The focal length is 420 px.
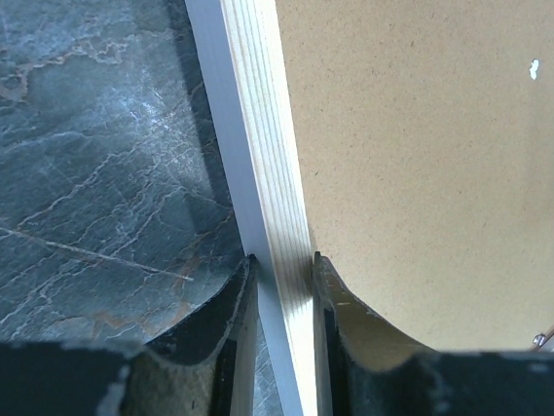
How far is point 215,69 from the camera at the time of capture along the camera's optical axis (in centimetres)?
11.5

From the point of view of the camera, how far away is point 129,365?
0.033m

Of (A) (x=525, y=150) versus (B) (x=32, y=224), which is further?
(A) (x=525, y=150)

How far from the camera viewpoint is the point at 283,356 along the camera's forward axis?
0.241ft

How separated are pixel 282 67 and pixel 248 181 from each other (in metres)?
0.034

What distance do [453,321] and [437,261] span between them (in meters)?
0.060

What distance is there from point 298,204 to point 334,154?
2.6 cm

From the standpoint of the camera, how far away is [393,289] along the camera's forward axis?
198 millimetres

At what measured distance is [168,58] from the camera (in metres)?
0.115

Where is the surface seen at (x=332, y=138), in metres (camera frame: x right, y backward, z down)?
(0.019, -0.145, -0.024)

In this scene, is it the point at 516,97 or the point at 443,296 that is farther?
the point at 443,296

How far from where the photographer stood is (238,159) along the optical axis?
0.125 m

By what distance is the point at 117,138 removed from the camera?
0.115 meters

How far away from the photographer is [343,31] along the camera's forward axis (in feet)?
0.435

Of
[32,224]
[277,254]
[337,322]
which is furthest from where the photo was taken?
[277,254]

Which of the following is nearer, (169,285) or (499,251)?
(169,285)

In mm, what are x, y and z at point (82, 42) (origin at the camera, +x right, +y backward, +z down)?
(-47, -103, -40)

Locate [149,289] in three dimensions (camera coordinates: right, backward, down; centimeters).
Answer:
(-4.0, -13.5, 2.6)

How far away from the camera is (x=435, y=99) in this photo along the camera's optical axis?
0.551 ft

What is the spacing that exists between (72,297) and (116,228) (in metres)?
0.023

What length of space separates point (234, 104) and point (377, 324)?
0.069m

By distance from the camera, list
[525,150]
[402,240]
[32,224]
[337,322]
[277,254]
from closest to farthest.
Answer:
[337,322], [32,224], [277,254], [402,240], [525,150]
